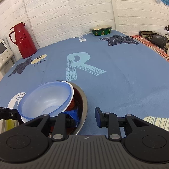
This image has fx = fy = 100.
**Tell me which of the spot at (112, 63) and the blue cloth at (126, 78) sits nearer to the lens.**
The blue cloth at (126, 78)

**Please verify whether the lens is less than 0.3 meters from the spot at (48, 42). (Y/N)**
N

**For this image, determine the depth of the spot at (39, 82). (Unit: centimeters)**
31.5 centimeters

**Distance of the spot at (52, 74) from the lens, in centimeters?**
33.5 centimeters

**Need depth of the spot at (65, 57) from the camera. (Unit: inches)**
16.7 inches

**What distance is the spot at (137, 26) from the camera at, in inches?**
26.6 inches

